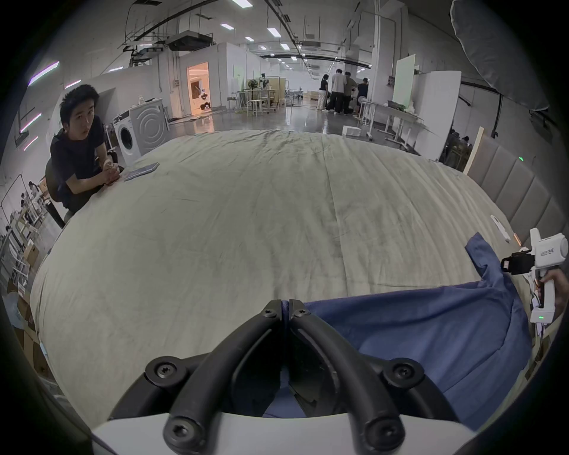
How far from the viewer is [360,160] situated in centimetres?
50.2

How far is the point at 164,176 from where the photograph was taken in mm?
415

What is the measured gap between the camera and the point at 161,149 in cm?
64.8

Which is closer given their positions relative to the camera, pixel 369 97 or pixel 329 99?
pixel 369 97

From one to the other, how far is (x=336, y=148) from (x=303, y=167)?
0.236 metres

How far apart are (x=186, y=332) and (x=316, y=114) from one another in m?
5.681

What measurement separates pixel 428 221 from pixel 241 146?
24.63 inches

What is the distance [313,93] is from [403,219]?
23.757ft

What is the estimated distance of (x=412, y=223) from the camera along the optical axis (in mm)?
288

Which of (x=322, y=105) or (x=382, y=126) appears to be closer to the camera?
(x=382, y=126)

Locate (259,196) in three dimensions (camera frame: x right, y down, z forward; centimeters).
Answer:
(-5.1, -6.3, 33.0)

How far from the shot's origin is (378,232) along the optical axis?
0.266 m

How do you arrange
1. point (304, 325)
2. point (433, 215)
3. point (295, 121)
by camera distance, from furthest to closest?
point (295, 121) → point (433, 215) → point (304, 325)

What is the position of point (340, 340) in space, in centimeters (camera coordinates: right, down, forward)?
(2.5, 5.0, 6.2)

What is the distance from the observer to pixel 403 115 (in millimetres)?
2120

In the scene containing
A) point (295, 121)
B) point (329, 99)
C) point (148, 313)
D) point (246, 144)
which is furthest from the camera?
point (329, 99)

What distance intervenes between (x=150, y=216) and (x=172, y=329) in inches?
9.94

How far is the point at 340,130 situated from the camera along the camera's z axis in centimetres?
307.2

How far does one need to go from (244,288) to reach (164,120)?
8.819ft

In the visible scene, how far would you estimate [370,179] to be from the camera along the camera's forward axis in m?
0.405

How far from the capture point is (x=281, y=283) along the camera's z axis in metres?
0.202

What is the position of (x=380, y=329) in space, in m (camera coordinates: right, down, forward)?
(0.105, 0.111, 0.143)

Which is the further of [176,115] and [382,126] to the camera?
[176,115]
